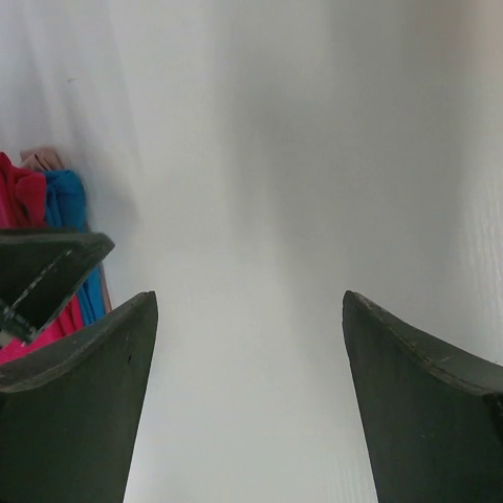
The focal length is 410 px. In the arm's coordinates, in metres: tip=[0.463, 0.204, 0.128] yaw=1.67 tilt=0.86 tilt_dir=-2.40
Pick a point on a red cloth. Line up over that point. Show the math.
Red cloth: at (1, 194)
Spot straight below the gripper: (364, 239)
Error right in the image: about -0.277 m
Error up in the image: about 0.018 m
Image right, in the arm's axes = (cos(yaw), sin(yaw)) = (cos(1.67), sin(1.67)) = (-0.099, 0.995)
Image up, in the arm's axes = (-sin(yaw), cos(yaw)) = (-0.995, -0.099)
Move = error right * image right + error up * image up = -0.277 * (-0.099, 0.995) + 0.018 * (-0.995, -0.099) = (0.010, -0.277) m
Goal = tip + move = (0.463, 0.204) + (0.010, -0.277) = (0.473, -0.073) m
Length of the move = sqrt(0.010^2 + (-0.277)^2) = 0.277 m
Lined up already (within 0.02 m)? 0.277 >= 0.02, so no
